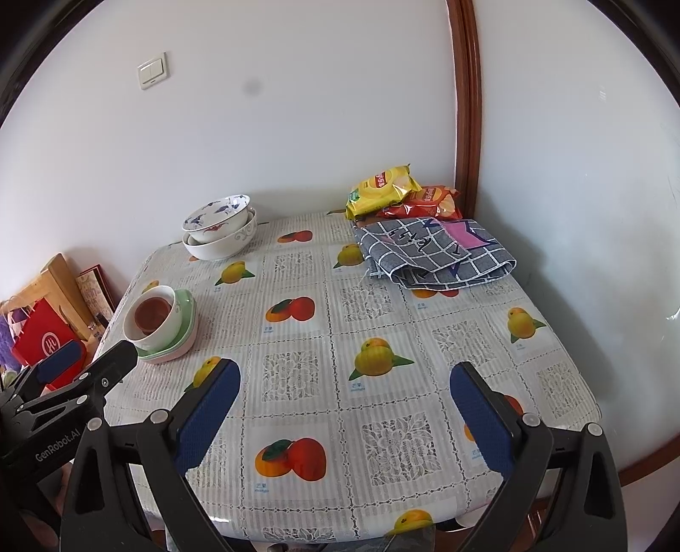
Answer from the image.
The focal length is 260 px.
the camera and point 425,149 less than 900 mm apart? yep
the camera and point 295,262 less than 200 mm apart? nope
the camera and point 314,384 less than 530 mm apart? yep
